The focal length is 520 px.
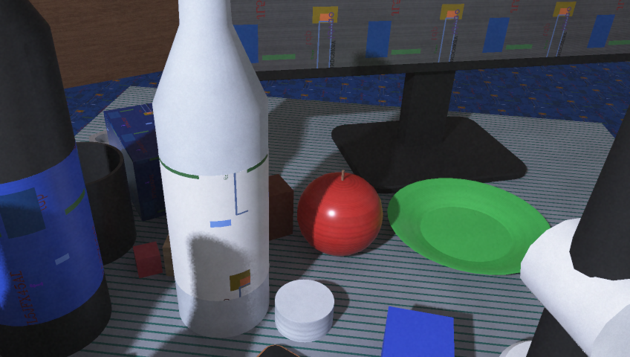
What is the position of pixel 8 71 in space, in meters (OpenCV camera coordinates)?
(-0.168, -0.058, 0.286)

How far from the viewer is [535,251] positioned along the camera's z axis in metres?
0.316

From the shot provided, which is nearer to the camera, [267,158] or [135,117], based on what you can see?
[267,158]

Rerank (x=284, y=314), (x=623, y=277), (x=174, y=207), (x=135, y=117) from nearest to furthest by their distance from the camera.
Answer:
(x=623, y=277), (x=174, y=207), (x=284, y=314), (x=135, y=117)

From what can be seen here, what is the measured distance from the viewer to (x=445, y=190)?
1.940 ft

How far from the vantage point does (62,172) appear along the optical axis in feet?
1.106

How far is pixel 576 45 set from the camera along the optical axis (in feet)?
2.170

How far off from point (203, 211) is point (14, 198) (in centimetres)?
11.3

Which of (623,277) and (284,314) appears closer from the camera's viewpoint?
(623,277)

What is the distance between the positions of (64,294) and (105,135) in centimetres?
33.5

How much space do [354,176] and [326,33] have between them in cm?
17.6

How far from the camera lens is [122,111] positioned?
596mm

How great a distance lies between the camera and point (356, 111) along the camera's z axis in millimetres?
800

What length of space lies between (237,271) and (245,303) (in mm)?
36

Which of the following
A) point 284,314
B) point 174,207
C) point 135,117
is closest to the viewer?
point 174,207

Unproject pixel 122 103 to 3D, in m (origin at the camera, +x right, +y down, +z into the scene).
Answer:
(-0.291, -0.113, 0.790)

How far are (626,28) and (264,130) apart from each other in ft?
1.835

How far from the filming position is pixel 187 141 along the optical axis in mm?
325

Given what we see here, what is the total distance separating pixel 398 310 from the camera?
1.257 feet

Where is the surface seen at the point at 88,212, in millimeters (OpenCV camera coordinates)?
(-164, 24, 376)

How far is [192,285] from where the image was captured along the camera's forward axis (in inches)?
15.36

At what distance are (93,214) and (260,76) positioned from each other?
0.758ft
